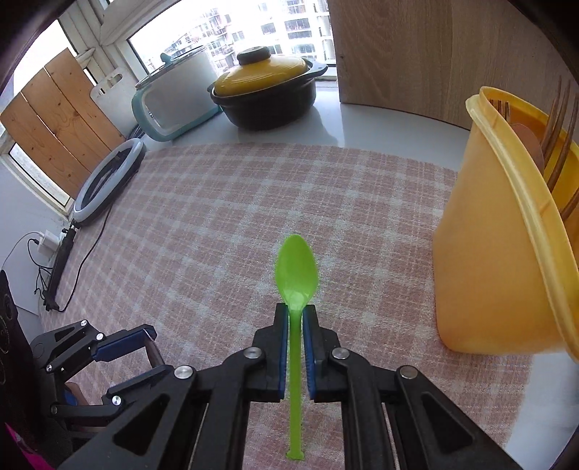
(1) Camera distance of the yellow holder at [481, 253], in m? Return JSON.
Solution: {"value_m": 0.079}
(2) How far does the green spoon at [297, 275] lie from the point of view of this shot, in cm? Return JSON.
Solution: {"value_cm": 12.6}
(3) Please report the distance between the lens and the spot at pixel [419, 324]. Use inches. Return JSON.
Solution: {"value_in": 5.9}
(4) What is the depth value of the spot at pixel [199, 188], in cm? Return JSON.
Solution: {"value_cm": 27.3}
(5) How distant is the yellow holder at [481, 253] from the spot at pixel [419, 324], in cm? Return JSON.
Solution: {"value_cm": 9.3}
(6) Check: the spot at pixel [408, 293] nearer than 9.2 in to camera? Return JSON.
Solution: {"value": true}
